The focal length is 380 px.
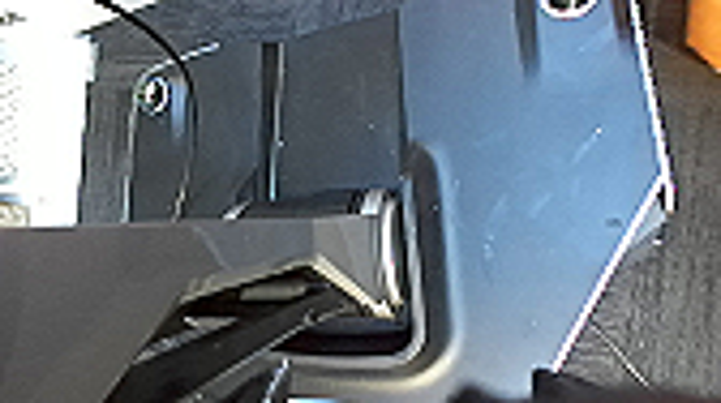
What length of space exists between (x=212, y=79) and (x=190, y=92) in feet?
0.118

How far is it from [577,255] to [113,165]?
0.971 meters

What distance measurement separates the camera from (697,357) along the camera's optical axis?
1.805 ft

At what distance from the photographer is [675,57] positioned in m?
0.543

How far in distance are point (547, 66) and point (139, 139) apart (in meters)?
0.539

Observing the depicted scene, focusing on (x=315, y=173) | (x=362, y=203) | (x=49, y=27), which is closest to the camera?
(x=362, y=203)

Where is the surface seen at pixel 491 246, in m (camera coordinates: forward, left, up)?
(0.366, -0.138, -0.041)

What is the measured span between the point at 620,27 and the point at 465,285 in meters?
0.292

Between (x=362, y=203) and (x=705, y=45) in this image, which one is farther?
(x=705, y=45)

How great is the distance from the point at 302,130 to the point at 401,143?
0.451ft

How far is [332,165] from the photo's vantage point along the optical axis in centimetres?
47.5

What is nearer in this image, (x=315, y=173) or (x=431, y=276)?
(x=431, y=276)

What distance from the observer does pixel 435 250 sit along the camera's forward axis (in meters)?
0.375

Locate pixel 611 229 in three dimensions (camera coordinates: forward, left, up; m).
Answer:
(0.342, -0.240, -0.023)

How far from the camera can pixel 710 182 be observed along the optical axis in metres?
0.540

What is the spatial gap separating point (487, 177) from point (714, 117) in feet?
1.398

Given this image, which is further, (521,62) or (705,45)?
(705,45)

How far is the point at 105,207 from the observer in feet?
3.024

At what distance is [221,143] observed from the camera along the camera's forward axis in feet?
1.657

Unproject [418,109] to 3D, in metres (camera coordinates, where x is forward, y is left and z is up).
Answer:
(0.416, -0.076, 0.106)

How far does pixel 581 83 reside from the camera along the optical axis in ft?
1.205

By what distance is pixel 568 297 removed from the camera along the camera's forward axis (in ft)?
1.107

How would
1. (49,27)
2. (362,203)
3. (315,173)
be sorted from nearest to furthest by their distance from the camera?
(362,203) → (315,173) → (49,27)
